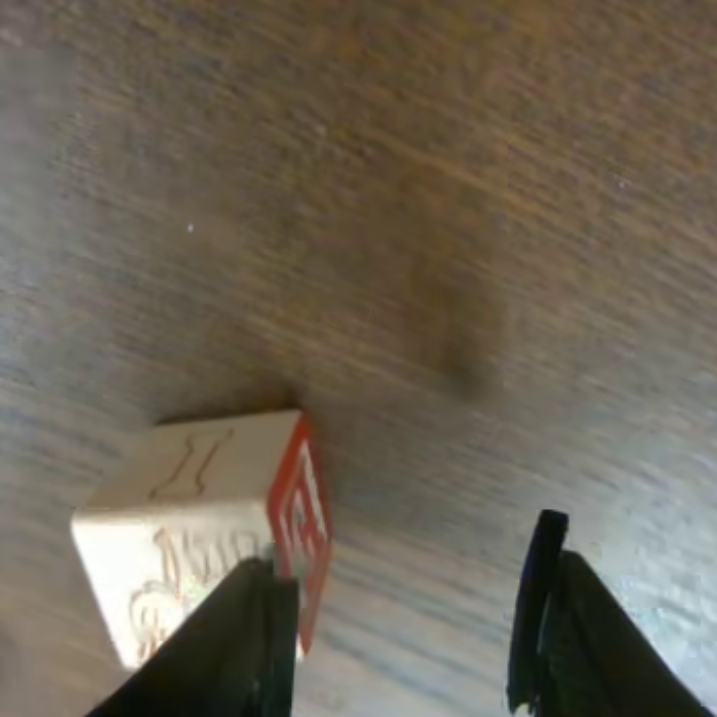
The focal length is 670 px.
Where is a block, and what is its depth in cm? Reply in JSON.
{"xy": [210, 500], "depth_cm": 9.6}
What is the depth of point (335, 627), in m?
0.139
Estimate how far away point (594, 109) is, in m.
0.097
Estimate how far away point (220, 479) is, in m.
0.101
